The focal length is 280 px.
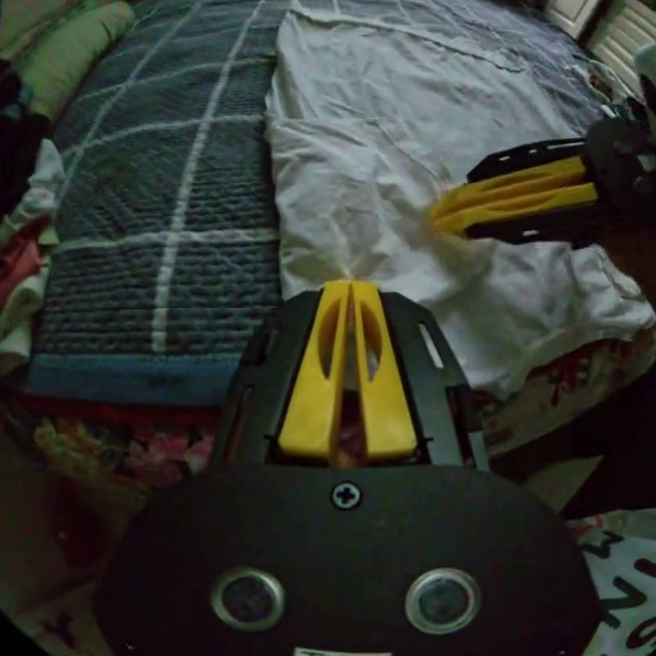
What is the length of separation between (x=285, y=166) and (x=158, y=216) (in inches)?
5.27

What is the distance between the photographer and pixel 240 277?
22.0 centimetres

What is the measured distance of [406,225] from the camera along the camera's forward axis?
0.752 ft

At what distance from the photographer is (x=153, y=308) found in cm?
20.6

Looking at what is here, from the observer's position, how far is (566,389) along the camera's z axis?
23.2 centimetres

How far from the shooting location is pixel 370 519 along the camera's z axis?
0.158ft

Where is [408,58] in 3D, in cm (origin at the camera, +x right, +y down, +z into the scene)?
(13.2, -46.0, 31.3)

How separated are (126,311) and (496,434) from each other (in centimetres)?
34.4

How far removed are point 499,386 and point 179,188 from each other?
35.6cm

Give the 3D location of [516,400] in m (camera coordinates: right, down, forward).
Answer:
(0.173, 0.074, 0.219)

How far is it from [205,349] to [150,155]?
0.24m

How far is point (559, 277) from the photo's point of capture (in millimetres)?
242

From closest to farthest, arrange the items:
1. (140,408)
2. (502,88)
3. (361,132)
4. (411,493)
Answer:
(411,493) → (140,408) → (361,132) → (502,88)

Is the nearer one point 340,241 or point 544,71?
point 340,241

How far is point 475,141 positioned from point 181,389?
0.43 m

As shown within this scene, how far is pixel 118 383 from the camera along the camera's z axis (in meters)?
0.19

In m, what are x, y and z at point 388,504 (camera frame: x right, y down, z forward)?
(0.011, 0.037, 0.050)

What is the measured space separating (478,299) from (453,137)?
0.718 ft

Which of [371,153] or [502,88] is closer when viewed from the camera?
[371,153]

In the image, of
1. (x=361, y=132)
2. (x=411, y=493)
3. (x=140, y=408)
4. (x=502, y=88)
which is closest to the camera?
(x=411, y=493)

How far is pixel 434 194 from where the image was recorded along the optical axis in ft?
0.78

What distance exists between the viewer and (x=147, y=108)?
264 mm

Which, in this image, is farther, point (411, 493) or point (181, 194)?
point (181, 194)
